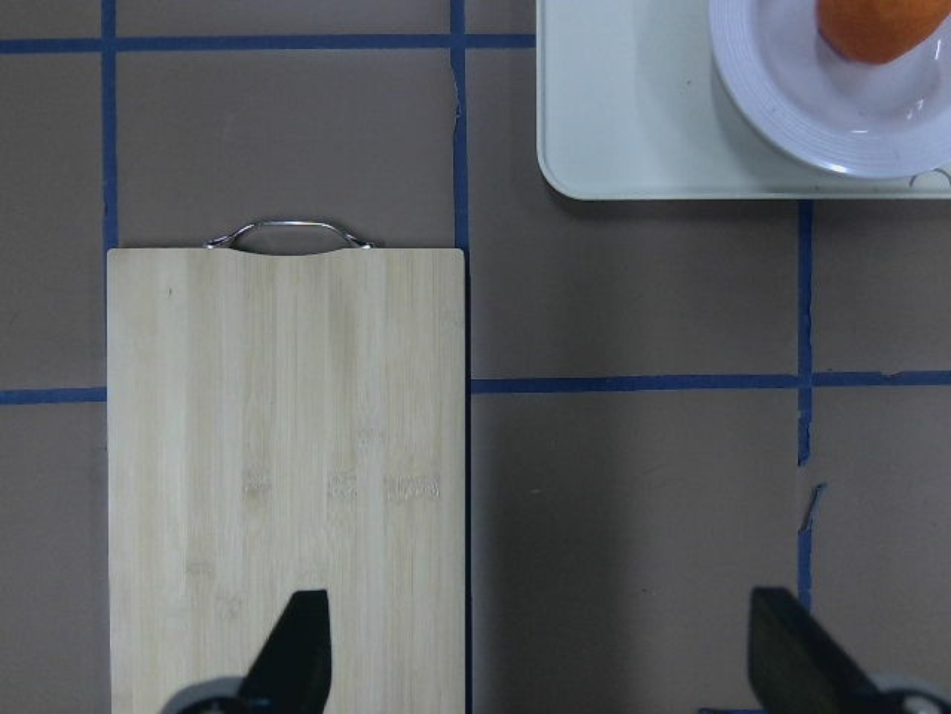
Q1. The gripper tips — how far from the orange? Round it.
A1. 0.44 m.

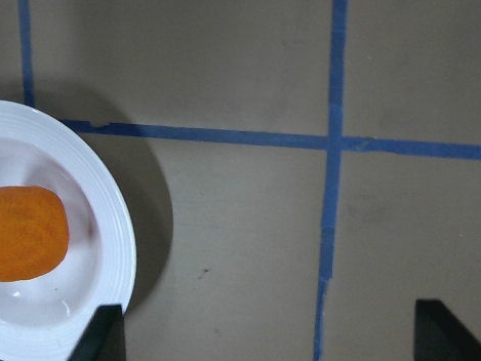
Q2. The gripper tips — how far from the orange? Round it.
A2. 0.24 m.

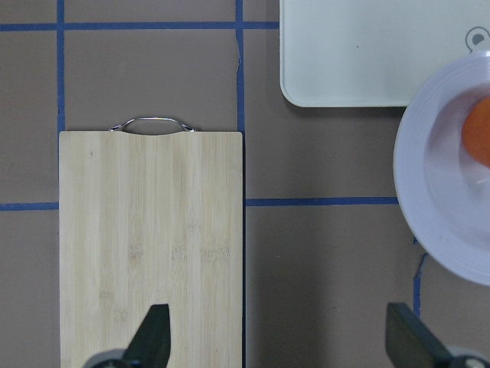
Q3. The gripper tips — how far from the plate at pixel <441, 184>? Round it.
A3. 0.33 m.

